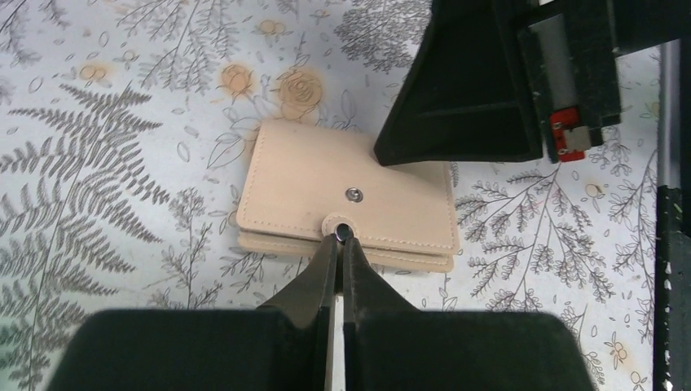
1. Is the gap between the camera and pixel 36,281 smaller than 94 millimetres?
no
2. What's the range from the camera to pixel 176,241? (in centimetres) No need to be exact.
~18 centimetres
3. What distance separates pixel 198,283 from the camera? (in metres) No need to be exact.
~0.18 metres
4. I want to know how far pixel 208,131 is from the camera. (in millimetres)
~202 millimetres
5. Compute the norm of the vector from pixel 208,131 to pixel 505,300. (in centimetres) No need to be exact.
~19 centimetres
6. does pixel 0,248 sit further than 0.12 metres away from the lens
yes
